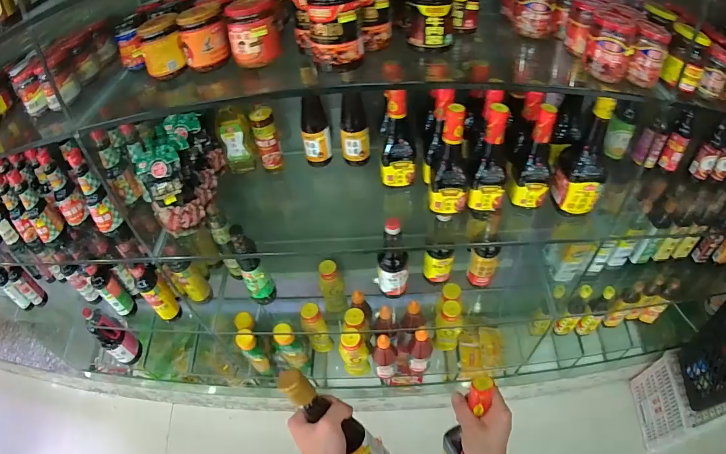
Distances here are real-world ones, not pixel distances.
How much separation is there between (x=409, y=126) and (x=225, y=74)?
0.386 meters

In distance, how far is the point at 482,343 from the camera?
1.328 meters

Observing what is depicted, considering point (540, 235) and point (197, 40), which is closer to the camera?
point (197, 40)

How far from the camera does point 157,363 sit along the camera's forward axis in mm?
1355

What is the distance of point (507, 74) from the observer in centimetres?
61.0

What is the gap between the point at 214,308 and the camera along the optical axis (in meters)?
0.961

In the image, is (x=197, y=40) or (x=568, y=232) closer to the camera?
(x=197, y=40)

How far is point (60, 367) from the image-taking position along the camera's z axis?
125.1cm

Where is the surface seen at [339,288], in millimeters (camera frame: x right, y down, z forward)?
(-74, 189, 1215)

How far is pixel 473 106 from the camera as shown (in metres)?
0.739

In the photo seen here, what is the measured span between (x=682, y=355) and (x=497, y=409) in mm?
1266

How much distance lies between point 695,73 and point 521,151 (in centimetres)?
36.4

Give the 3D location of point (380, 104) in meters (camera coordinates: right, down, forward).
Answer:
(0.034, -0.244, 0.773)

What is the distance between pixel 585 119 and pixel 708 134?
0.401m

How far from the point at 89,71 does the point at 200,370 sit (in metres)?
1.102

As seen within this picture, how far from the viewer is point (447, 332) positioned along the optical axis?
43.79 inches

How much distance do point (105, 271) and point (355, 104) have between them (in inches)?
28.70

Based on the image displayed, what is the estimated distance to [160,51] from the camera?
49.0 cm

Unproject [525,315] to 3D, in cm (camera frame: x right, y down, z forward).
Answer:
(53.3, 29.0, 121.8)

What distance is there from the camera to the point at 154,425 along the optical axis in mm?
1330
